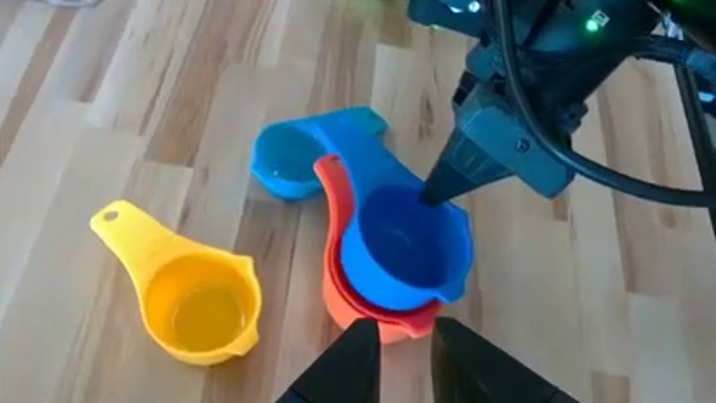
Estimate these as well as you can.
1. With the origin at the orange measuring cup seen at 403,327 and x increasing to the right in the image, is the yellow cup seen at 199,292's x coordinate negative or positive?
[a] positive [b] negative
b
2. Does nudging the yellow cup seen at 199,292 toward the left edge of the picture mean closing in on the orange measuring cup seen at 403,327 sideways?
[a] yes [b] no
b
